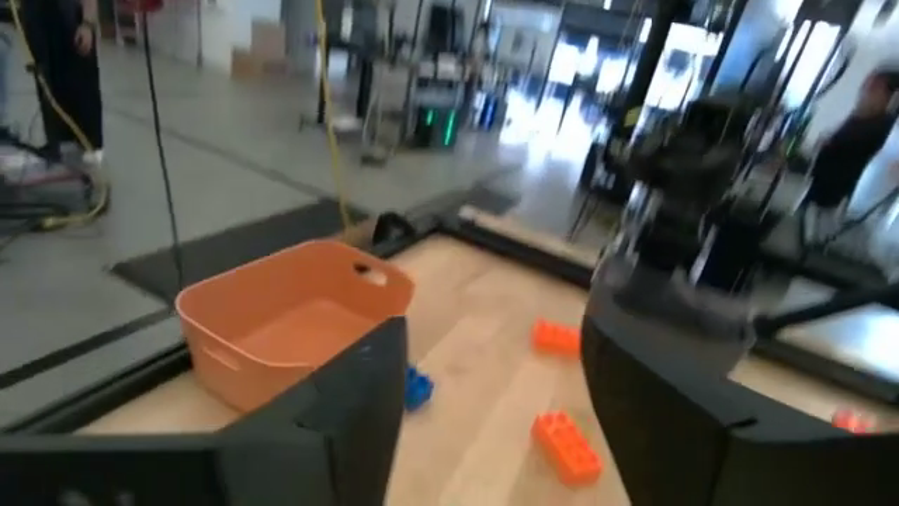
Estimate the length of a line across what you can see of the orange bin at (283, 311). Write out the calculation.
True span ≈ 20.7 cm
Edges: (194, 366), (367, 254)
Span in the image = sqrt((367 - 194)^2 + (366 - 254)^2) = 206 px
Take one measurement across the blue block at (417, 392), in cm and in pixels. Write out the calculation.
True span ≈ 3.3 cm
Edges: (416, 410), (420, 374)
Span in the image = sqrt((420 - 416)^2 + (410 - 374)^2) = 36 px
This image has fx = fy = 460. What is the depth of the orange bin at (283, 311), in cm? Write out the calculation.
Depth = focal length * true span / span in the image = 460 * 20.7 / 206 = 46.2 cm
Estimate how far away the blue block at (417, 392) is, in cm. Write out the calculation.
Depth = focal length * true span / span in the image = 460 * 3.3 / 36 = 42.2 cm
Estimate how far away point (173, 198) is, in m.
2.71
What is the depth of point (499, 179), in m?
4.34
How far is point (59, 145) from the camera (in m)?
2.46
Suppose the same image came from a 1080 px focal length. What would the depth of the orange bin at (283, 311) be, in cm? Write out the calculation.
Depth = focal length * true span / span in the image = 1080 * 20.7 / 206 = 108.5 cm
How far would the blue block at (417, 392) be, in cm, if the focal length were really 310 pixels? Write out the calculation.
Depth = focal length * true span / span in the image = 310 * 3.3 / 36 = 28.4 cm
